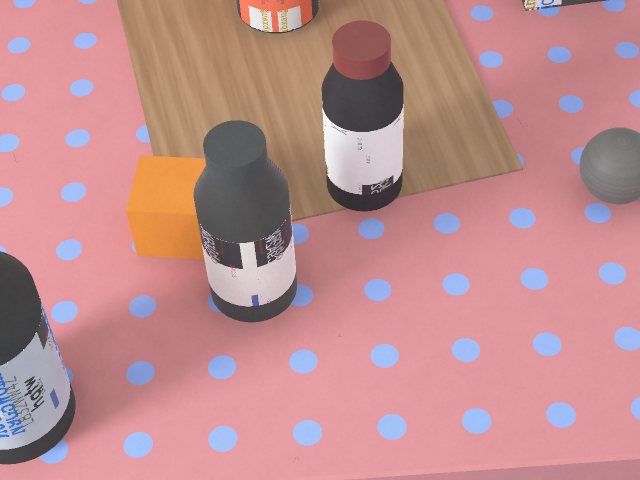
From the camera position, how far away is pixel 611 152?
708mm

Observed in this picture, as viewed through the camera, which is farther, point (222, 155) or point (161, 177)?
point (161, 177)

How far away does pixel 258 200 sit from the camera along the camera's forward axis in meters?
0.631

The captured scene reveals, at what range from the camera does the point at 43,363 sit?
613 mm

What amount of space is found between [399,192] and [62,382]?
0.223 meters

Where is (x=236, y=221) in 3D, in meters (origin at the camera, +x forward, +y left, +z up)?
(0.633, 0.040, 0.009)

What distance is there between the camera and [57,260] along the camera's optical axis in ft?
2.392

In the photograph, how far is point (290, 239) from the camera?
2.197 feet

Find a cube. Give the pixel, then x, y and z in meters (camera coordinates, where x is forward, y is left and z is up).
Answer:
(165, 207), at (0.696, 0.082, 0.017)

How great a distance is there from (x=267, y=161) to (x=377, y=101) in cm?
8.0

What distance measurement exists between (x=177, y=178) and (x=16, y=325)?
157 millimetres

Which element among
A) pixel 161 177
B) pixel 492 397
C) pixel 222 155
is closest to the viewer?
pixel 222 155

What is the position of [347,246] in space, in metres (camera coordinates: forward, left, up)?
(0.727, -0.015, -0.004)

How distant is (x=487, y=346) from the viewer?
0.683m

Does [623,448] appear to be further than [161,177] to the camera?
No

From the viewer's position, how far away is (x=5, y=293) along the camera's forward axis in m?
0.578

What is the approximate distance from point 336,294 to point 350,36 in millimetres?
139

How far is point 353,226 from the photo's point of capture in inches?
28.97
